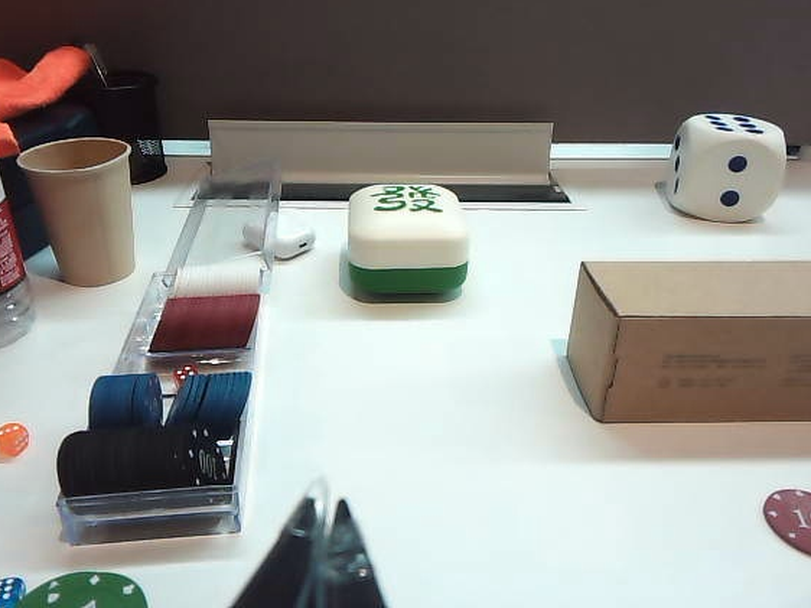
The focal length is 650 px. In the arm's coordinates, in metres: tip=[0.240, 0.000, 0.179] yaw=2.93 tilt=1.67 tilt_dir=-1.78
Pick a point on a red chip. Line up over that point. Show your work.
Red chip: pixel (798, 514)
Going straight down, the gripper lands: below the image
Offset right in the image ≈ 0.193 m
Offset up in the image ≈ 0.163 m
Image right, in the arm's axes = (cos(yaw), sin(yaw)) = (cos(2.93), sin(2.93)) = (-0.978, 0.210)
Image up, in the arm's axes = (-sin(yaw), cos(yaw)) = (-0.210, -0.978)
Move = offset right × image right + offset up × image up = 0.193 × (-0.978, 0.210) + 0.163 × (-0.210, -0.978) = (-0.223, -0.119) m
Goal = tip + move = (0.240, 0.000) + (-0.223, -0.119) = (0.017, -0.119) m
Distance to move = √((-0.223)² + (-0.119)²) = 0.253 m
Already lined up (within 0.02 m)? 0.253 ≥ 0.02, so no
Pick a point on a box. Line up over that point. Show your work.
Box: pixel (677, 341)
Going straight down, the gripper lands: below the image
Offset right in the image ≈ 0.154 m
Offset up in the image ≈ 0.225 m
Image right, in the arm's axes = (cos(yaw), sin(yaw)) = (cos(2.93), sin(2.93)) = (-0.978, 0.210)
Image up, in the arm's axes = (-sin(yaw), cos(yaw)) = (-0.210, -0.978)
Move = offset right × image right + offset up × image up = 0.154 × (-0.978, 0.210) + 0.225 × (-0.210, -0.978) = (-0.198, -0.188) m
Goal = tip + move = (0.240, 0.000) + (-0.198, -0.188) = (0.042, -0.188) m
Distance to move = √((-0.198)² + (-0.188)²) = 0.273 m
Already lined up (within 0.02 m)? 0.273 ≥ 0.02, so no
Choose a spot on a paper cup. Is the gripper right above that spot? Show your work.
Paper cup: pixel (77, 175)
Going straight down, the gripper lands: below the image
Offset right in the image ≈ -0.203 m
Offset up in the image ≈ 0.352 m
Image right, in the arm's axes = (cos(yaw), sin(yaw)) = (cos(2.93), sin(2.93)) = (-0.978, 0.210)
Image up, in the arm's axes = (-sin(yaw), cos(yaw)) = (-0.210, -0.978)
Move = offset right × image right + offset up × image up = -0.203 × (-0.978, 0.210) + 0.352 × (-0.210, -0.978) = (0.125, -0.387) m
Goal = tip + move = (0.240, 0.000) + (0.125, -0.387) = (0.365, -0.387) m
Distance to move = √(0.125² + (-0.387)²) = 0.407 m
Lined up (within 0.02 m)? 0.407 ≥ 0.02, so no
